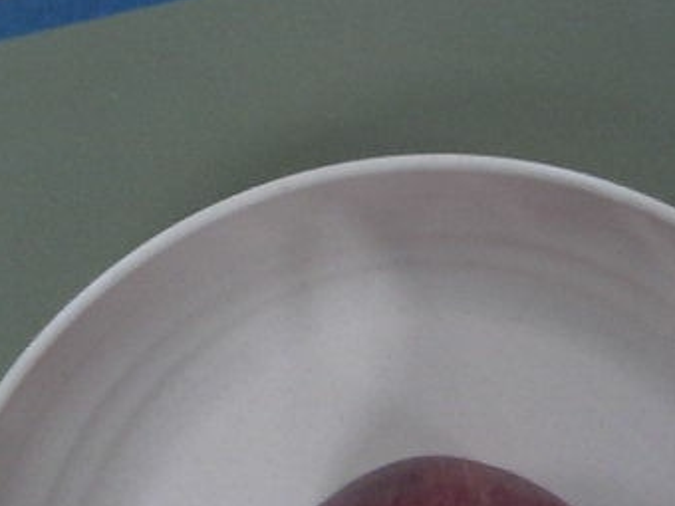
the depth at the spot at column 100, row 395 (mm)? I'd say 186 millimetres.
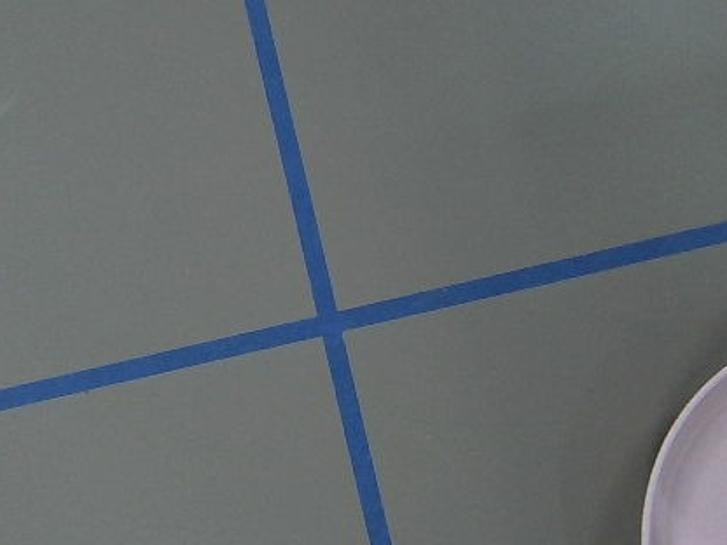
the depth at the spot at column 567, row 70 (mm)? I'd say 413 millimetres.
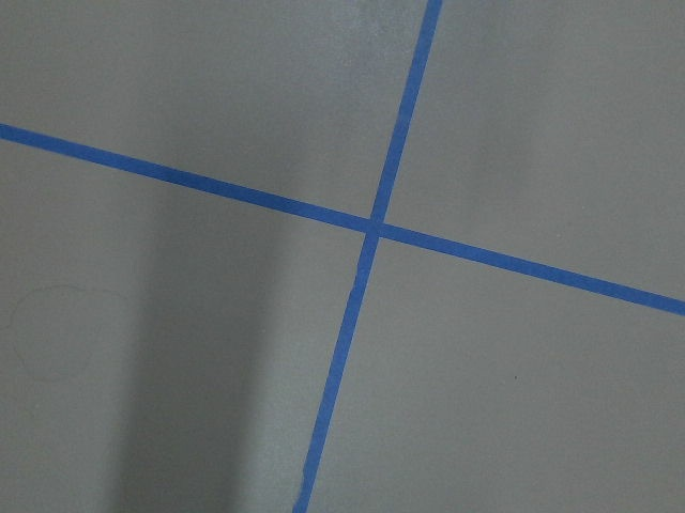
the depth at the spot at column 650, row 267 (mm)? I'd say 361 millimetres.
